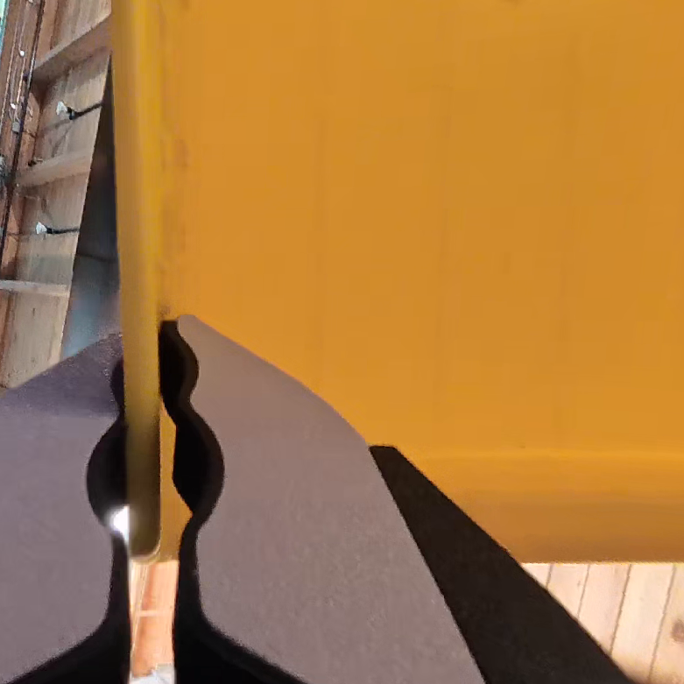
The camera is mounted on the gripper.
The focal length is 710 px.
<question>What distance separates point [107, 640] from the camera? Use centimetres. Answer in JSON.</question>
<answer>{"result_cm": 6.5}</answer>
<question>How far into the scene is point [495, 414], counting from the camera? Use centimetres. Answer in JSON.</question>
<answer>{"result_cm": 21.4}</answer>
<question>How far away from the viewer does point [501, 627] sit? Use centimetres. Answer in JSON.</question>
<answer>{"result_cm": 7.6}</answer>
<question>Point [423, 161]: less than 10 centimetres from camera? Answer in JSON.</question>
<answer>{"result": false}</answer>
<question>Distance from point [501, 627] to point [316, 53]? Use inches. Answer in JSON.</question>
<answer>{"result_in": 6.6}</answer>
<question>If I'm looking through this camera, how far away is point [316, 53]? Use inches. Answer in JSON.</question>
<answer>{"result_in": 7.9}</answer>
